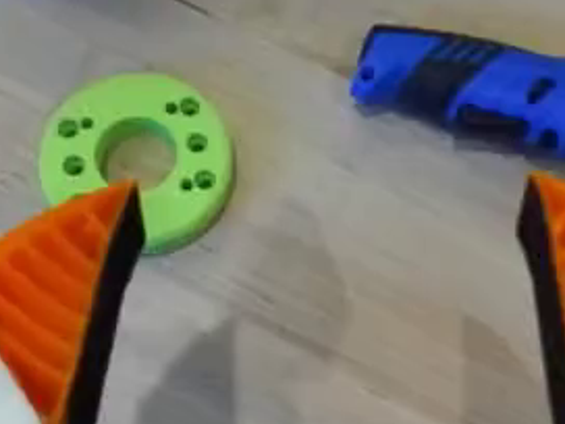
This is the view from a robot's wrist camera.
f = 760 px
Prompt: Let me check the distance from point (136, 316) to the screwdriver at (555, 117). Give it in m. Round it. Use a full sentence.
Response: Between point (136, 316) and the screwdriver at (555, 117), the distance is 0.22 meters.

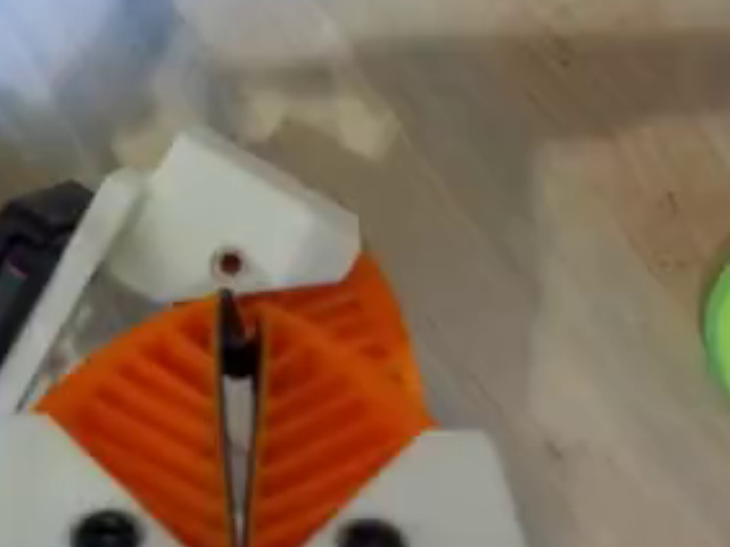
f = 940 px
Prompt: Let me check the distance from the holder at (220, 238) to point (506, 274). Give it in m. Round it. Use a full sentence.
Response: Between the holder at (220, 238) and point (506, 274), the distance is 0.21 meters.

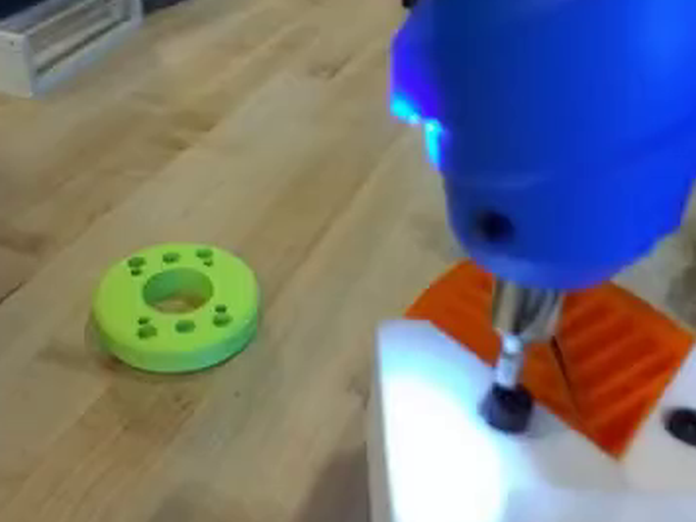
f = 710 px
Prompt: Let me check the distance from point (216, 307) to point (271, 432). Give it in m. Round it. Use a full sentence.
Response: Between point (216, 307) and point (271, 432), the distance is 0.08 meters.

